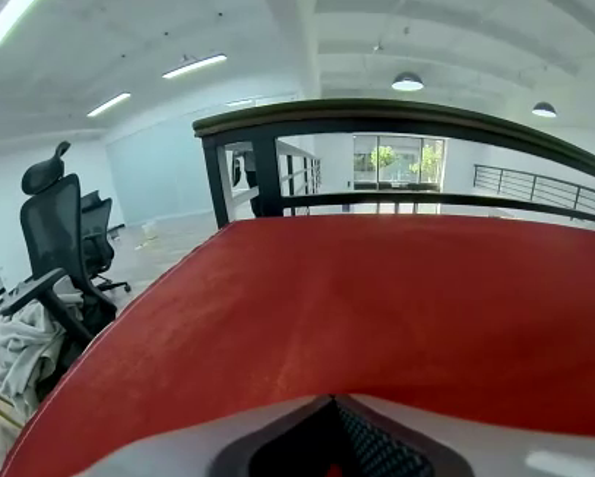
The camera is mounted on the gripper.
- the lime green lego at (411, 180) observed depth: Not in frame
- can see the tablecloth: True
